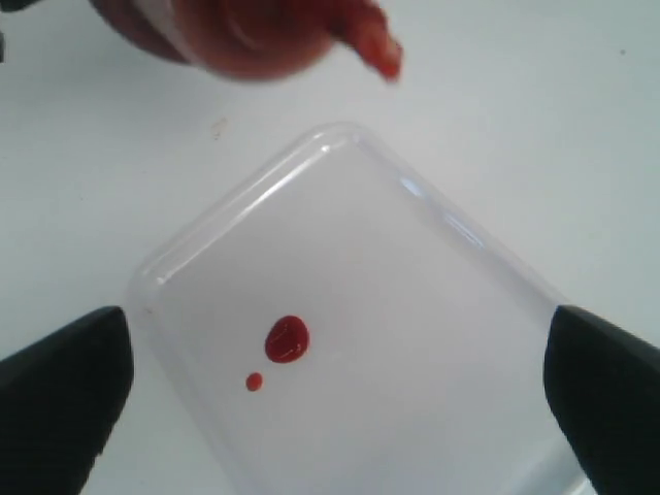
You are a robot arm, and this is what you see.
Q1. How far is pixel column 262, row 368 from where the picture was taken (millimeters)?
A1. 300 mm.

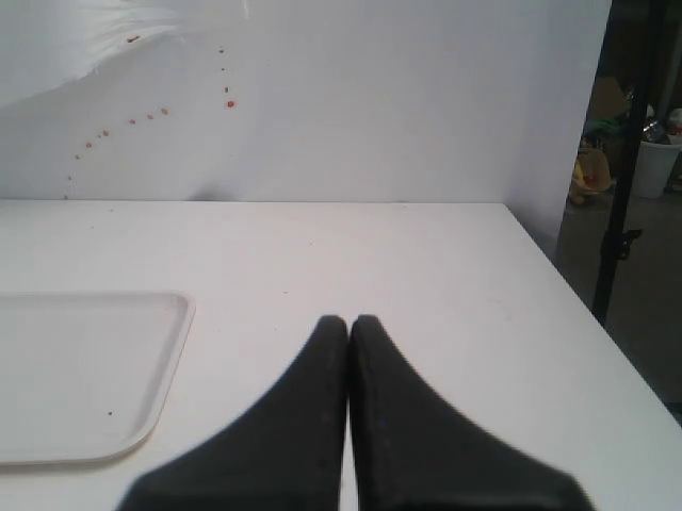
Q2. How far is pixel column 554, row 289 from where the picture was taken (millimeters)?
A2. 536 mm.

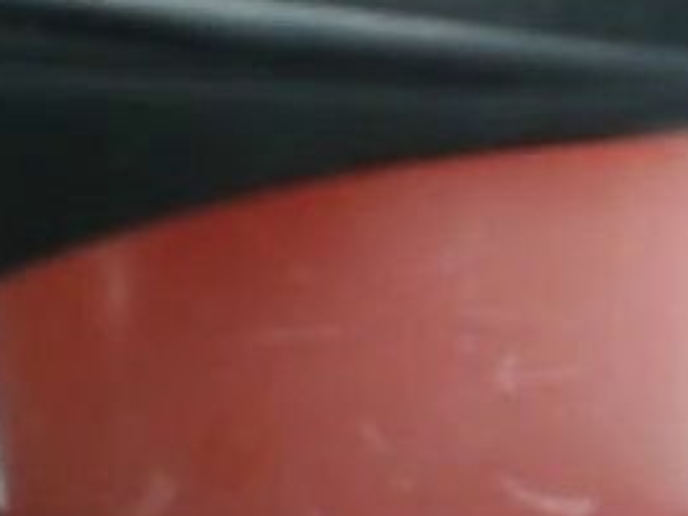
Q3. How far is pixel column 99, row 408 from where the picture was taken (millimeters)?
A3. 80 mm.

